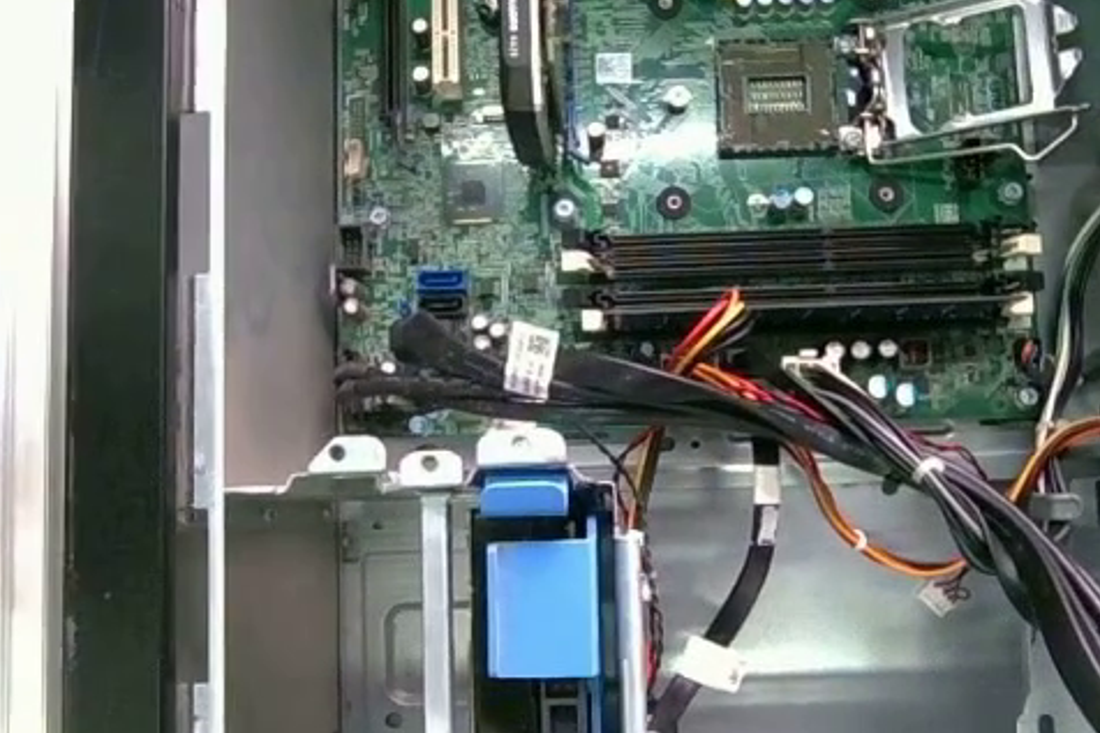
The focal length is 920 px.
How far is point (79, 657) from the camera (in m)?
0.16
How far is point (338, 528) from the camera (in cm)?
33.0
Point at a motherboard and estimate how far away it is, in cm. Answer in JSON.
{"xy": [606, 84], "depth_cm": 32.8}
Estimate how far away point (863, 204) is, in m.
0.32
